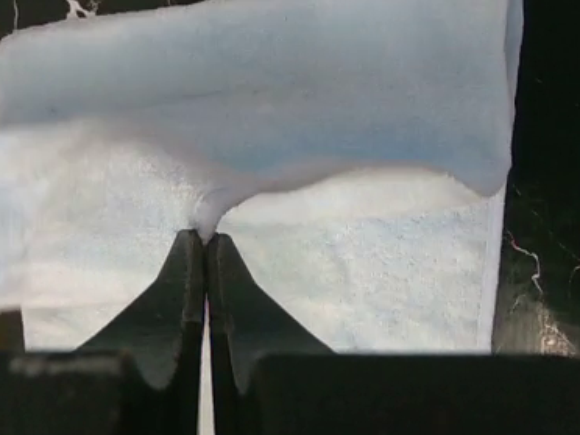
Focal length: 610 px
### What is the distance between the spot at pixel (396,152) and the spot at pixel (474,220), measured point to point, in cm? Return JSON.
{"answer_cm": 5.1}

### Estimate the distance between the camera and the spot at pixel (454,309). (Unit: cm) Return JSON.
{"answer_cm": 32.8}

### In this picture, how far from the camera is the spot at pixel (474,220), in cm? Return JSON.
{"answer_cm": 31.6}

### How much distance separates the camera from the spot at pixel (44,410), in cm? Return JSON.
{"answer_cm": 3.2}

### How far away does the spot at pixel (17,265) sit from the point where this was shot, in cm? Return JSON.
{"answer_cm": 25.4}

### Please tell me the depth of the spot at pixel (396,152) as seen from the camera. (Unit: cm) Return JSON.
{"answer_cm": 31.7}

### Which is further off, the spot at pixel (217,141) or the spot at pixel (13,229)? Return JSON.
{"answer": "spot at pixel (217,141)"}

